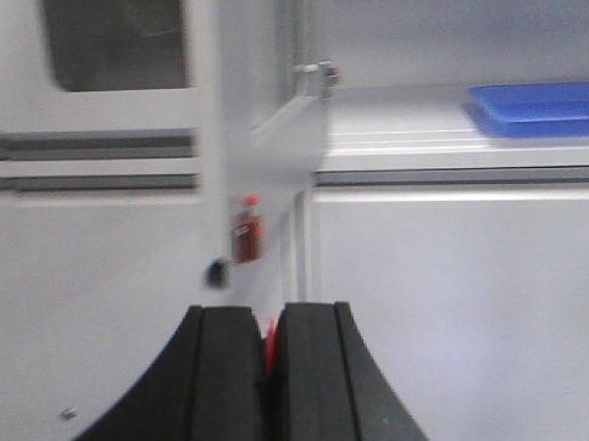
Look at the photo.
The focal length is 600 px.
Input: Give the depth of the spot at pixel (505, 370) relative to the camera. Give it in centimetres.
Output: 94.7 centimetres
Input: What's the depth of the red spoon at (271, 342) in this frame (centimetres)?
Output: 10.7 centimetres
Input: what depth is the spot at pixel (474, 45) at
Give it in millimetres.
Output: 1211 millimetres
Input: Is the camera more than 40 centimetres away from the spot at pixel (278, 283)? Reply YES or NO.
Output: YES
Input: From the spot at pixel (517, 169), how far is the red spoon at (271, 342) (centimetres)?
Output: 81.3 centimetres
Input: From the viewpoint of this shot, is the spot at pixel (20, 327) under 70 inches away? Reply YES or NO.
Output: YES
